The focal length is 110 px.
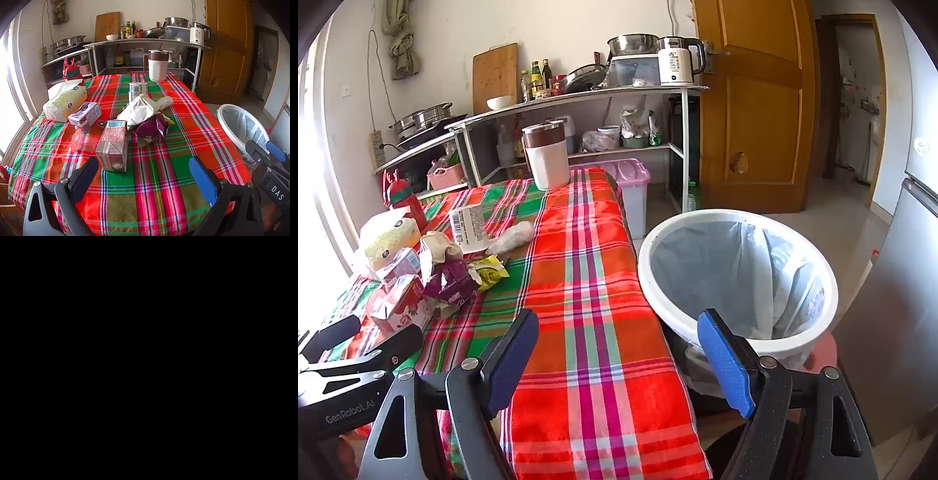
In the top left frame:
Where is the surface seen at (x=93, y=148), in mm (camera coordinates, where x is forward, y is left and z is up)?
(198, 97, -45)

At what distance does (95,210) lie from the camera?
113mm

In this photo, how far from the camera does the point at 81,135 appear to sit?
0.197 m

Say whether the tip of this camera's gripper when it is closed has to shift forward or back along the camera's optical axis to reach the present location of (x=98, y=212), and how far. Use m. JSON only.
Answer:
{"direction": "back", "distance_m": 0.019}

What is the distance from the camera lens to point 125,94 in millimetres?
358

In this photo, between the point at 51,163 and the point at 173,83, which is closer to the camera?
the point at 51,163

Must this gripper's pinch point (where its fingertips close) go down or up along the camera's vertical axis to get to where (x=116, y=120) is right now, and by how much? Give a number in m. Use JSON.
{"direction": "up", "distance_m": 0.043}

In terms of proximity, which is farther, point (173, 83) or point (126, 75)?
point (126, 75)

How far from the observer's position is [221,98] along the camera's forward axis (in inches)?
48.18

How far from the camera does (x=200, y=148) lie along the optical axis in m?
0.196

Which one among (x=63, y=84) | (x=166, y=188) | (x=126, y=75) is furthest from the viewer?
(x=126, y=75)

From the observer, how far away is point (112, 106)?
303 millimetres

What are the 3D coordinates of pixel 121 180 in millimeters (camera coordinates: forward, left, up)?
(153, 34, -85)

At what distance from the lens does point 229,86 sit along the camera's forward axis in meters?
1.098

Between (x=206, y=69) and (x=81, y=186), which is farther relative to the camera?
(x=206, y=69)

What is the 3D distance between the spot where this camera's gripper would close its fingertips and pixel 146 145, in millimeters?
76

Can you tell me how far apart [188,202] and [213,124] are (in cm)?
20.8

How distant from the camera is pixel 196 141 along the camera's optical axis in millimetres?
209

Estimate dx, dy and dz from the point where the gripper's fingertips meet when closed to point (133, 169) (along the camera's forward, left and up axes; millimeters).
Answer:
(38, 15, -37)

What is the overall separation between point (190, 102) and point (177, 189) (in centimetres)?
26.6

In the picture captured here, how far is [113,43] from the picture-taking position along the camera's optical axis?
977mm

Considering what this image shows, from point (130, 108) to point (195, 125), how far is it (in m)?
0.163

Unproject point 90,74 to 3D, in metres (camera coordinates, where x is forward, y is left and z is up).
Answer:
(0.918, 0.510, 0.494)

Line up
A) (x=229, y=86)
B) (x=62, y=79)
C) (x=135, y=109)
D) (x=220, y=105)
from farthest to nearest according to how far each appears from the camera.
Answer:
(x=220, y=105)
(x=229, y=86)
(x=62, y=79)
(x=135, y=109)

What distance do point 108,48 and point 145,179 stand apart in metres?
1.340

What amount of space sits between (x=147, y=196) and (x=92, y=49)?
1.125 metres
